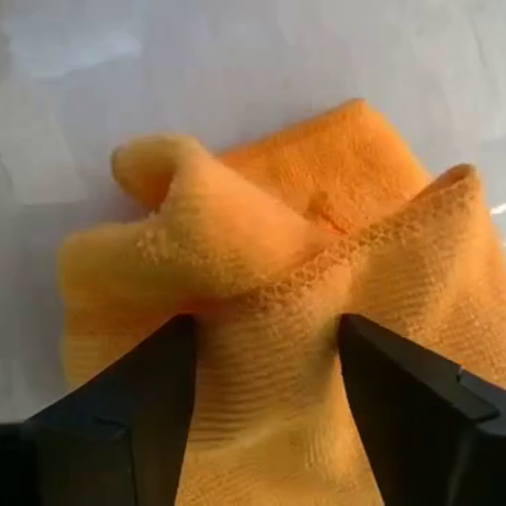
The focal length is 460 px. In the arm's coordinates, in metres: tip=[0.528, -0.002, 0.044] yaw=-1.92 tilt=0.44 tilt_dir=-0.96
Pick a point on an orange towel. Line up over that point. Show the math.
Orange towel: at (304, 229)
Spot straight below the gripper: (274, 332)
Offset right in the picture ≈ 0.006 m
Offset up in the picture ≈ 0.025 m
Picture right, in the arm's axes = (cos(yaw), sin(yaw)) = (cos(-1.92), sin(-1.92)) = (-0.342, -0.940)
Picture up, in the arm's axes = (-sin(yaw), cos(yaw)) = (0.940, -0.342)
Move = offset right × picture right + offset up × picture up = 0.006 × (-0.342, -0.940) + 0.025 × (0.940, -0.342) = (0.021, -0.014) m
New position = tip + move = (0.528, -0.002) + (0.021, -0.014) = (0.549, -0.016) m
Length of the move = √(0.021² + (-0.014)²) = 0.025 m
Lined up before moving (within 0.02 m)? 0.025 ≥ 0.02, so no
